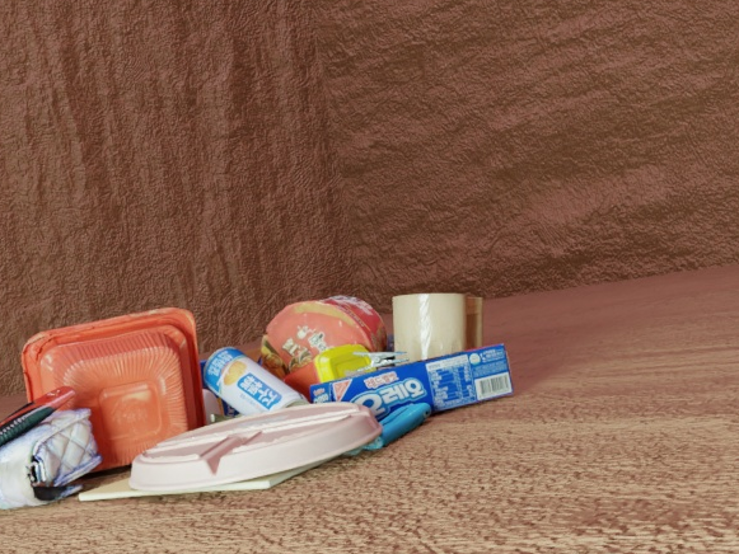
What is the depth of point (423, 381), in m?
1.163
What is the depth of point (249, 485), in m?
1.043
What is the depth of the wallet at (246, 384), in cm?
147.2
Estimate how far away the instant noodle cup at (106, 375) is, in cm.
119.9
